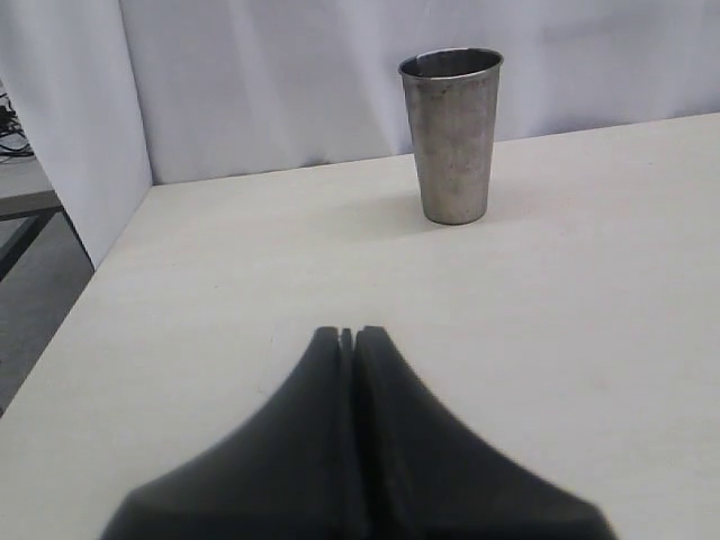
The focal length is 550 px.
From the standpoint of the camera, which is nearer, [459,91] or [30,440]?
[30,440]

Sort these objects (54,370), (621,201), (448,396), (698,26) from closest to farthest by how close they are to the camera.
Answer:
(448,396) < (54,370) < (621,201) < (698,26)

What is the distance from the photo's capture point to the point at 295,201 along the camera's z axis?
615mm

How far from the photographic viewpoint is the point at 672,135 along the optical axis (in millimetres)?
617

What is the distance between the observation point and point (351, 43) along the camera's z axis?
2.059 feet

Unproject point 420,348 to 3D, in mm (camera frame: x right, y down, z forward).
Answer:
(44, 73, 390)

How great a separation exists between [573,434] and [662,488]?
0.049 m

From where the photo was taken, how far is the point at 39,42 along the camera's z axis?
18.83 inches

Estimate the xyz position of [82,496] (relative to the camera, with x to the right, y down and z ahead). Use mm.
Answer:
(-160, 146, 325)

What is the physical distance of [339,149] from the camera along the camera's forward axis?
0.690m

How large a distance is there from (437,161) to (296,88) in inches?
9.44

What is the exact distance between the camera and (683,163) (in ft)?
1.840

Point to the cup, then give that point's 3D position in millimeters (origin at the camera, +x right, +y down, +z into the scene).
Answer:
[452,136], at (81, -92, 472)

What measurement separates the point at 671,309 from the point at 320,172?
41.2 cm

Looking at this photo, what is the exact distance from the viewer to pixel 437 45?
2.094ft

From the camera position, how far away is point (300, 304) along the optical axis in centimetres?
45.4

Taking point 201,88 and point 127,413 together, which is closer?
point 127,413

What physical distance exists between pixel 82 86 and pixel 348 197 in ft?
0.926
